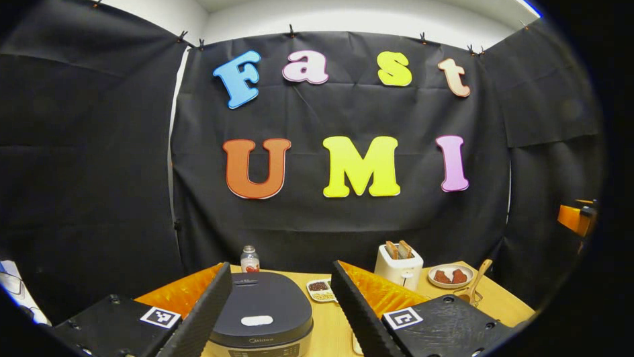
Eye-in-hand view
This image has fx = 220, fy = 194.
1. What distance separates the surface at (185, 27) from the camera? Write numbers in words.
One hundred eleven centimetres
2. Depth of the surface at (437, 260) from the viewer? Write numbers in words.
Eighty-nine centimetres
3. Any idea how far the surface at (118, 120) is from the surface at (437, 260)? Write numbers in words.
One hundred sixty-five centimetres
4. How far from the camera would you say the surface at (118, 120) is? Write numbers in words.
Fifty-seven centimetres
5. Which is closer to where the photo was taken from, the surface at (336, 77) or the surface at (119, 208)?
The surface at (119, 208)
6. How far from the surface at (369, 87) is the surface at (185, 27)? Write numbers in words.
One hundred sixty-six centimetres
